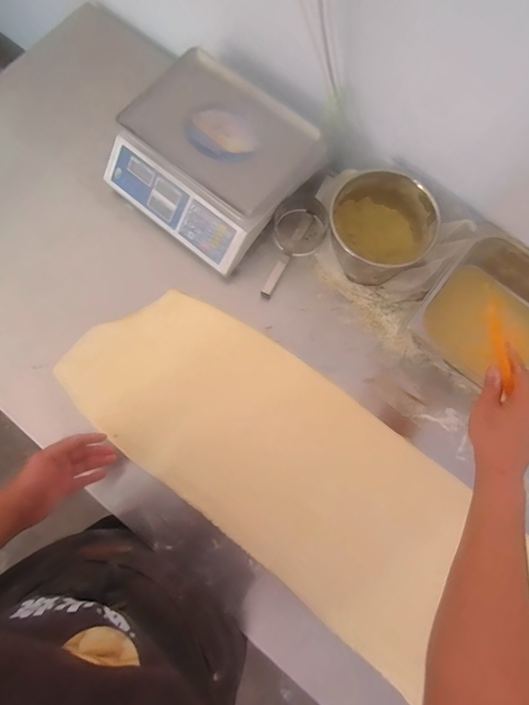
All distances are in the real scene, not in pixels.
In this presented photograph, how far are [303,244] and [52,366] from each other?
21.41 inches

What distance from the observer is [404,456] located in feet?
2.307

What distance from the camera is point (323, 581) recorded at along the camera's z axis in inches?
25.66

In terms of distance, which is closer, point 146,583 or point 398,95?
point 146,583

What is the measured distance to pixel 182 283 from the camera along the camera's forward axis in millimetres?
816

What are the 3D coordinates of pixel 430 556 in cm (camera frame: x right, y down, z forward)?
(26.5, 32.5, 62.3)

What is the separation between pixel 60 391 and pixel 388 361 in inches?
24.85

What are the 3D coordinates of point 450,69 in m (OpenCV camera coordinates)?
(0.289, -0.441, 0.593)

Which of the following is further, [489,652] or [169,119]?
[169,119]

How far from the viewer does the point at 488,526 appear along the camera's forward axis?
428 mm

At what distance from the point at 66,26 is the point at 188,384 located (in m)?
0.909

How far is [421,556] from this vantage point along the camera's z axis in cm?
63.0

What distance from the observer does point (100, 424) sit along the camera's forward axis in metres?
0.717

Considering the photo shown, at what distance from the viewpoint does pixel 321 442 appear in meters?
0.736

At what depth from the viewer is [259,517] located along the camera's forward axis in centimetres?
69.8

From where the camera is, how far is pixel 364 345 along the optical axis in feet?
2.472

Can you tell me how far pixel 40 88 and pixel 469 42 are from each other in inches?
34.41

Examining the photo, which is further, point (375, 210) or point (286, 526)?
point (375, 210)

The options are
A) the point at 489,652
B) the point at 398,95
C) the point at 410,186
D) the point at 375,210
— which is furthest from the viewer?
the point at 375,210

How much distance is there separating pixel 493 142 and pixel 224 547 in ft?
2.696

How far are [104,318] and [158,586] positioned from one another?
0.510m

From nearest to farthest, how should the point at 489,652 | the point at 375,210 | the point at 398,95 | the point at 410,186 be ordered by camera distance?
the point at 489,652 < the point at 398,95 < the point at 410,186 < the point at 375,210

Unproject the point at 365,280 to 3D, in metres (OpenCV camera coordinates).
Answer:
(0.198, -0.140, 0.756)
